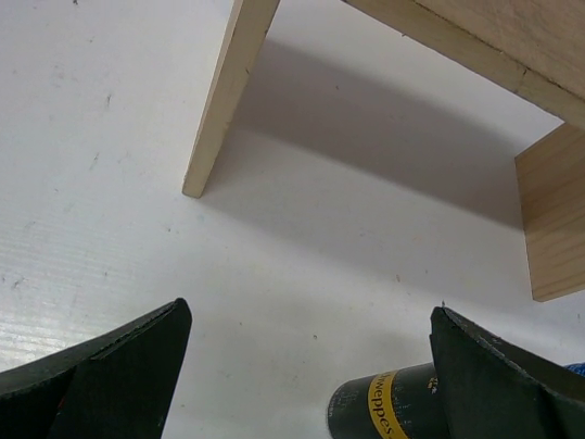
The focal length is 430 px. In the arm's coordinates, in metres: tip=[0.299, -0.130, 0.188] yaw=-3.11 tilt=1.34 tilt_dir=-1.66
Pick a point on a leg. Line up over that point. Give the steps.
Leg: at (253, 15)
Where the gripper would land: (200, 383)
Error right in the image: about -0.032 m (measured in the arm's xy plane; from this camera angle, the point appears right of the landing spot)
Error up in the image: about 0.135 m
Image right, in the arm's axes = (cos(yaw), sin(yaw)) = (cos(-3.11), sin(-3.11)) = (-1.000, -0.032)
Image up, in the arm's axes = (-sin(yaw), cos(yaw)) = (0.032, -1.000)
Move = error right * image right + error up * image up = -0.032 * (-1.000, -0.032) + 0.135 * (0.032, -1.000) = (0.036, -0.134) m
Goal = tip + move = (0.299, -0.130) + (0.036, -0.134) = (0.335, -0.264) m
Distance to move = sqrt(0.036^2 + (-0.134)^2) = 0.139 m
Lined up already (within 0.02 m)? 0.139 >= 0.02, so no
